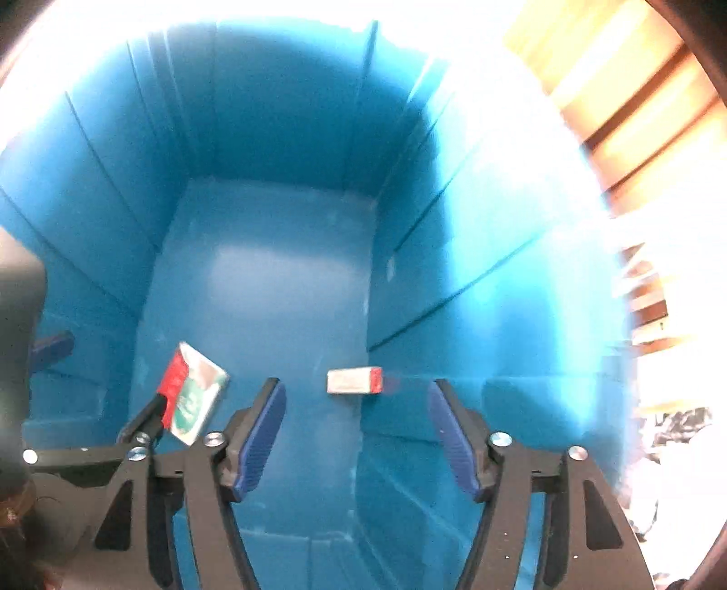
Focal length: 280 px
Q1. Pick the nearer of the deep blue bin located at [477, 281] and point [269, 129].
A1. deep blue bin located at [477, 281]

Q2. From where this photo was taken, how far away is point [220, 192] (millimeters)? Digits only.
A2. 373

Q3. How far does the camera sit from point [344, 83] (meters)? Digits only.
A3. 0.235

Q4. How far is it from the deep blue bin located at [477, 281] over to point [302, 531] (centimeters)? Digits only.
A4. 35.2

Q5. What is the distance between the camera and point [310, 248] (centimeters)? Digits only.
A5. 37.8

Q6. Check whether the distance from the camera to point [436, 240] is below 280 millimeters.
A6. Yes

